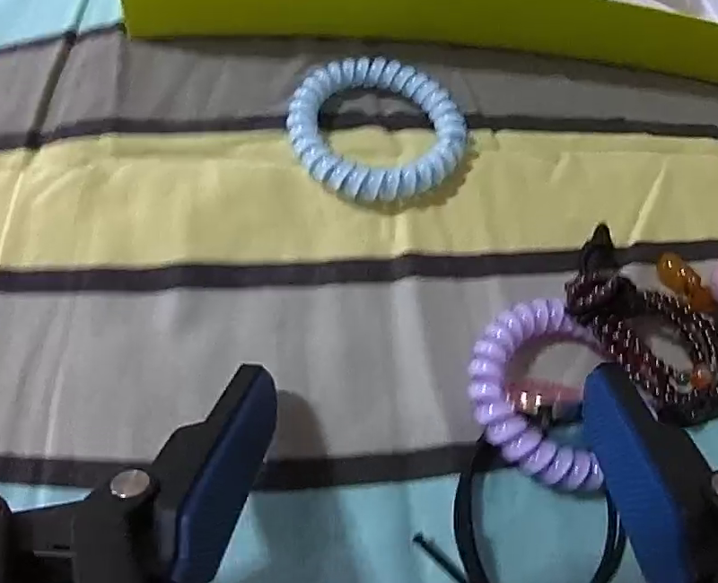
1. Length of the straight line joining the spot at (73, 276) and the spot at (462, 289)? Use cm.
10.7 cm
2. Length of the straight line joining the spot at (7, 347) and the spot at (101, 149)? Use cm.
6.7 cm
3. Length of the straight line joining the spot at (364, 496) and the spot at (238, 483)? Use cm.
3.6 cm
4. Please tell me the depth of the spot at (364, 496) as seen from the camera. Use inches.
4.8 in
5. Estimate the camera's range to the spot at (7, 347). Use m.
0.129 m
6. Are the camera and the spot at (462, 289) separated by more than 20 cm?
nope
